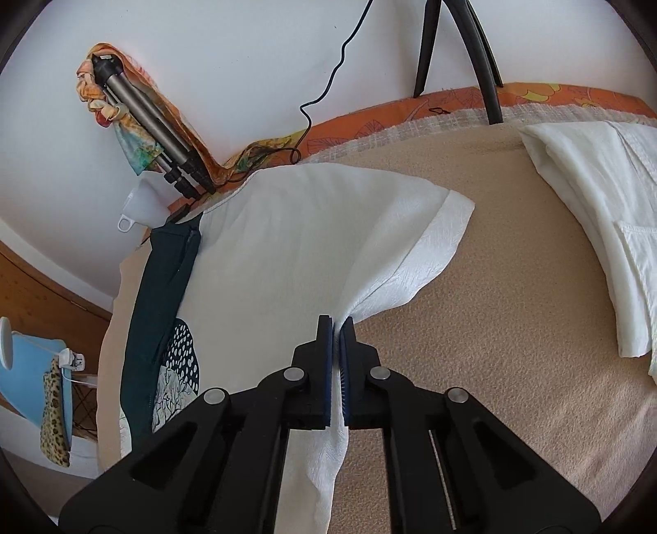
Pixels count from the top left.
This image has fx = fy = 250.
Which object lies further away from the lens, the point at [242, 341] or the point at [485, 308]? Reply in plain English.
Comparing how far the point at [242, 341] and the point at [485, 308] are from the camera, the farther is the point at [242, 341].
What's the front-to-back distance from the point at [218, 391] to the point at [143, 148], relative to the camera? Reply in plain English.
Relative to the point at [218, 391], the point at [143, 148] is further back by 20.1 centimetres.
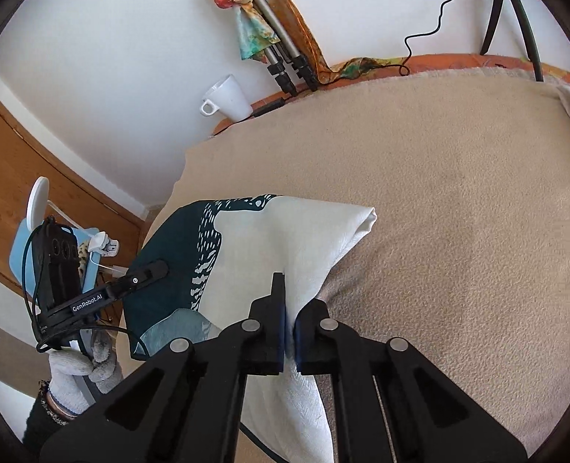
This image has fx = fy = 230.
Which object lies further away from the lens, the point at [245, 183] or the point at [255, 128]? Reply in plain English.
Comparing how far the point at [245, 183] and the point at [255, 128] are from the camera, the farther is the point at [255, 128].
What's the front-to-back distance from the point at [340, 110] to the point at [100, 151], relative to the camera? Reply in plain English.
Relative to the point at [340, 110], the point at [100, 151] is further back by 61.9 centimetres.
